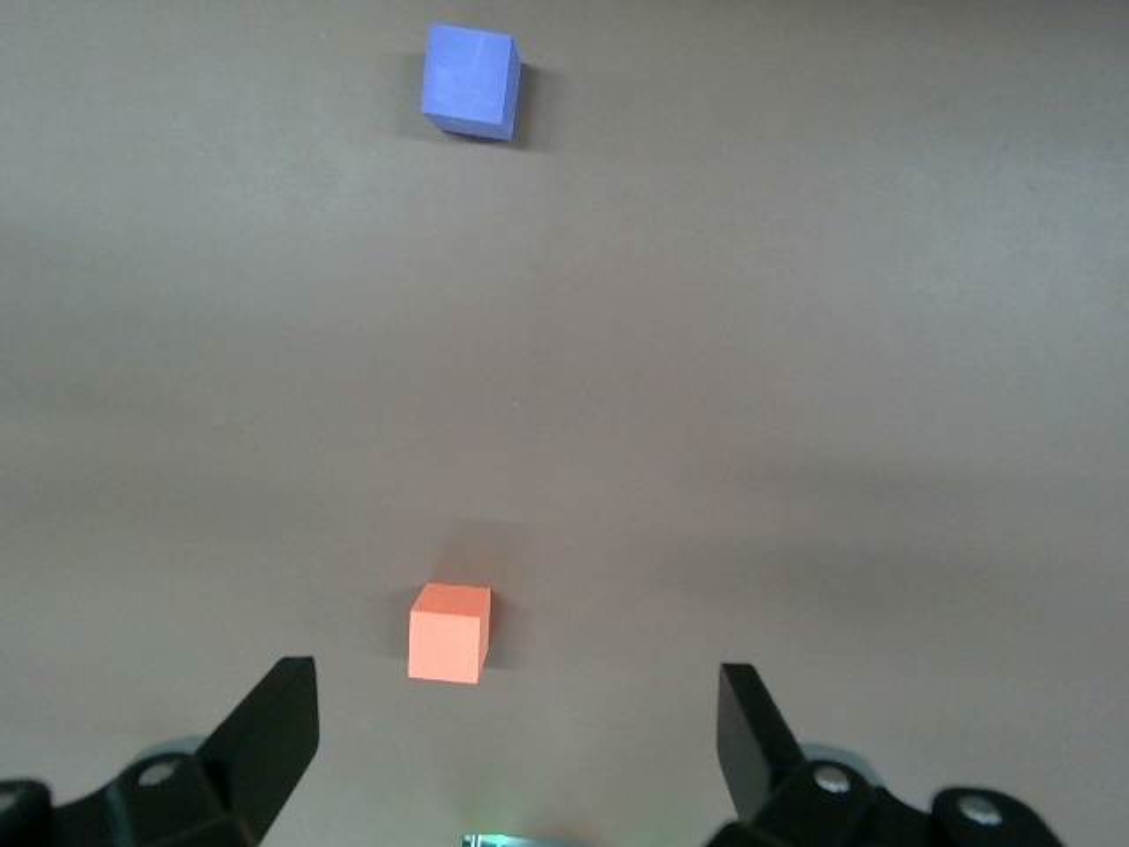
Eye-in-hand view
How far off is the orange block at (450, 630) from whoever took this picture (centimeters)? About 57.7 centimeters from the camera.
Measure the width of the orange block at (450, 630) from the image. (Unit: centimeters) roughly 6.7 centimeters
